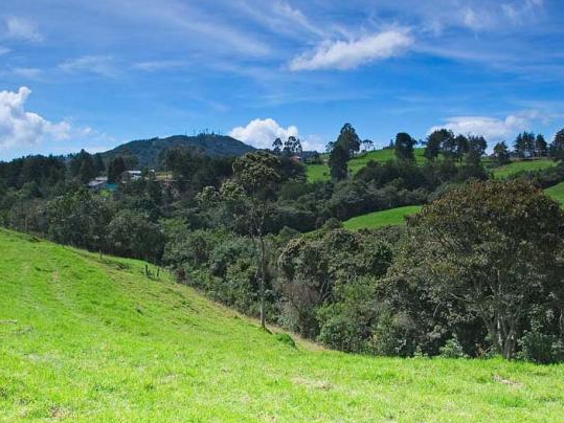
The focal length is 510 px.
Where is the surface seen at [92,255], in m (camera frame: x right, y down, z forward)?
(-24.85, 5.92, 70.24)

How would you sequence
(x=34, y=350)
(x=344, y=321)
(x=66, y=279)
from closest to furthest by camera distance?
(x=34, y=350)
(x=66, y=279)
(x=344, y=321)

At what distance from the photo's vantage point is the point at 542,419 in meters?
9.52

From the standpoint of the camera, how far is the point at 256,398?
440 inches

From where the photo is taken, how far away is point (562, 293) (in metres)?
22.4

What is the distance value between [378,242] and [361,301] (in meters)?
12.0

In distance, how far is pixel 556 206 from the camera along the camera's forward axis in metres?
21.3

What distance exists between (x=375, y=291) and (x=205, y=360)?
1082 inches

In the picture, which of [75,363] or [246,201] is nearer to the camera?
[75,363]

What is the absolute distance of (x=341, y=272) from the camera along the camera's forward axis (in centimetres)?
5364

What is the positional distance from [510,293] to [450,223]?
451cm

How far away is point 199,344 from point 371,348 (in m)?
21.3

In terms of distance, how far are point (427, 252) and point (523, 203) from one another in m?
5.17

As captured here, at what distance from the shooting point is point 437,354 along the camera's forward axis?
35209mm

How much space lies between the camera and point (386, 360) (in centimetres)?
1586

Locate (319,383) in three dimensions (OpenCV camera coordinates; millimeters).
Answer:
(945, 4245, 12509)

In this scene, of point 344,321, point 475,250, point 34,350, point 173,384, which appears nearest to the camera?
point 173,384

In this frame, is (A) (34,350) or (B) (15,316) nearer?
(A) (34,350)

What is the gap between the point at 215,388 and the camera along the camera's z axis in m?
11.9

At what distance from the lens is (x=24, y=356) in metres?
14.5

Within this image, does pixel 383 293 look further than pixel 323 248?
No

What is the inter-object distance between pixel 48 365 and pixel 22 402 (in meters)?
3.21

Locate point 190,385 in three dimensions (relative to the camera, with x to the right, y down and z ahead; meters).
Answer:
(-2.10, 4.08, 12.18)
